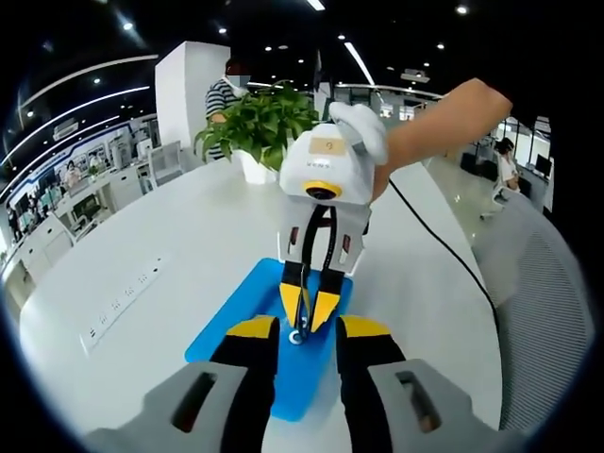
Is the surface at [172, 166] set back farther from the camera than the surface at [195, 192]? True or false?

True

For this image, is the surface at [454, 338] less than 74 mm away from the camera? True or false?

False

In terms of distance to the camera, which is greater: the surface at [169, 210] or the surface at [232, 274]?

The surface at [169, 210]

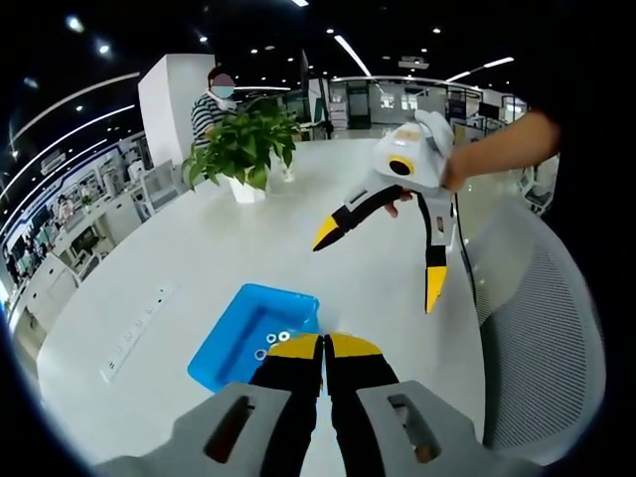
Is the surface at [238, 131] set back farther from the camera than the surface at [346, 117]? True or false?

False

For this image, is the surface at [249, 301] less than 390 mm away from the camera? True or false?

True

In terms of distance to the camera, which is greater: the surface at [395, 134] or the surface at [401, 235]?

The surface at [401, 235]

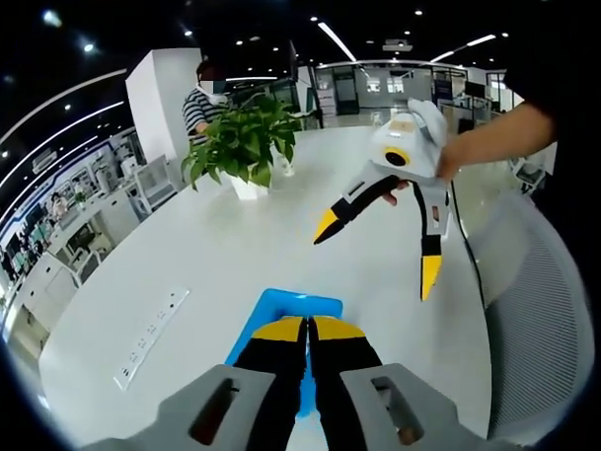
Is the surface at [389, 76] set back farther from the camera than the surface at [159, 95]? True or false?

True

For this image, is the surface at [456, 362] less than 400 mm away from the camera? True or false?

True

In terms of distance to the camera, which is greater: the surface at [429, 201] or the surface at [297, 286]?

The surface at [297, 286]

